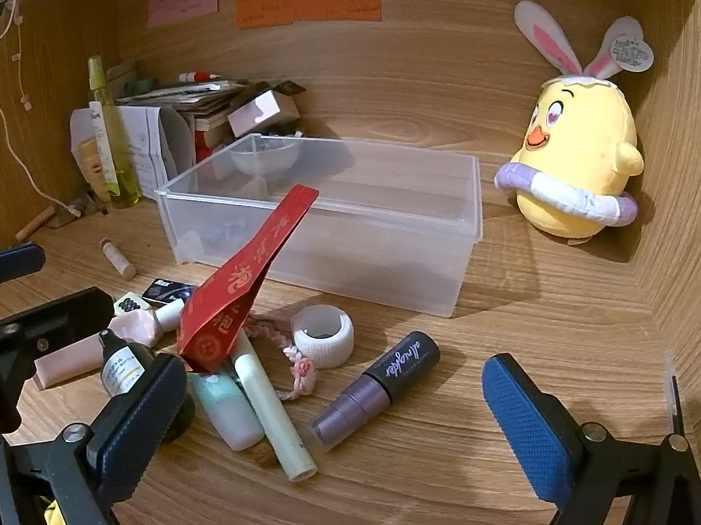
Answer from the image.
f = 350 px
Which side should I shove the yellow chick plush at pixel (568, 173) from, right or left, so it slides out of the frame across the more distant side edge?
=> Right
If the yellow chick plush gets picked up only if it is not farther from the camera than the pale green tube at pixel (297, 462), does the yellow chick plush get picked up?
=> No
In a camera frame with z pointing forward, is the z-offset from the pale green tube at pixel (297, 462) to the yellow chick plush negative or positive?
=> Positive
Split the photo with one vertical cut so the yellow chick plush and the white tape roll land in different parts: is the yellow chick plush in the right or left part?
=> Right
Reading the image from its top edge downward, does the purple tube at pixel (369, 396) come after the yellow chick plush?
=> Yes
